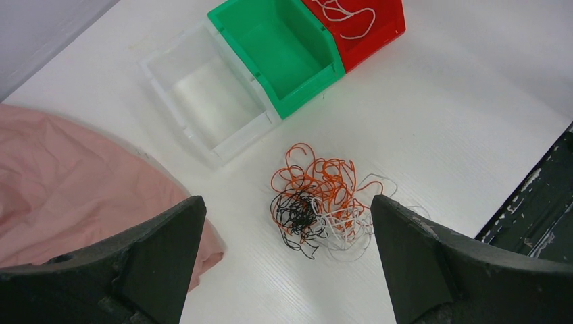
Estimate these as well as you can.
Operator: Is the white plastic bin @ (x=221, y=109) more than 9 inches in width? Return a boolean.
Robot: False
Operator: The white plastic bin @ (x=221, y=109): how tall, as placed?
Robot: About 3 inches.
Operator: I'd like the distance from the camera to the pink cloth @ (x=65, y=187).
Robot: About 17 inches.
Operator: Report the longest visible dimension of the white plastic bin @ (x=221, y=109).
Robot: About 7 inches.
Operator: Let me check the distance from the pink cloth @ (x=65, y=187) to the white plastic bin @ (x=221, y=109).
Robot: About 10 inches.
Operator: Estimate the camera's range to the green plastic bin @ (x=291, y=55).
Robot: About 19 inches.
